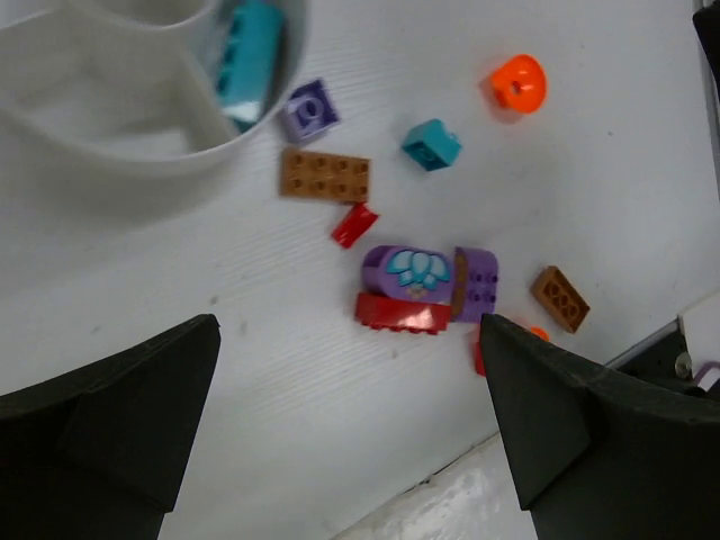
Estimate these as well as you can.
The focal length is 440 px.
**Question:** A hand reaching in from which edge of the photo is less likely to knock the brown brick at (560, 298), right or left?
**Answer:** Left

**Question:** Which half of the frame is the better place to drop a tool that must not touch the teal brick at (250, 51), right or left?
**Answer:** Right

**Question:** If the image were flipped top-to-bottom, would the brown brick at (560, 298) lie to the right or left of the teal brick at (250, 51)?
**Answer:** Right

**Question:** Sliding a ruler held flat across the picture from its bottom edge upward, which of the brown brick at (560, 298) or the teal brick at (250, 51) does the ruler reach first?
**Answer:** The brown brick

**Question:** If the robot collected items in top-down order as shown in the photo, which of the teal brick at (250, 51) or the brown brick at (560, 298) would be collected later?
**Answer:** The brown brick

